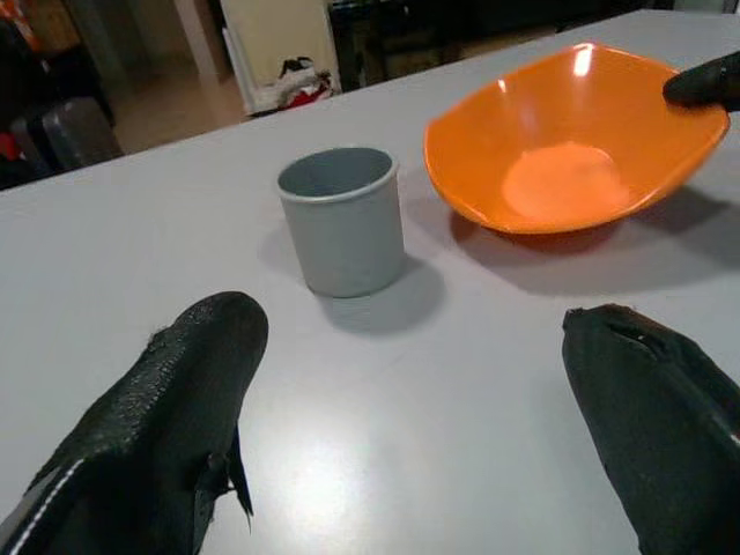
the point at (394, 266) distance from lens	31.5 cm
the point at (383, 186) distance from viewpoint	27.8 cm
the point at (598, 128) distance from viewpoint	37.4 cm
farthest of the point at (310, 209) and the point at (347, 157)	The point at (347, 157)
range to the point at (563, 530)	17.6 cm
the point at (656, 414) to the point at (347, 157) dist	28.4 cm
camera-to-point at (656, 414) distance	7.1 cm
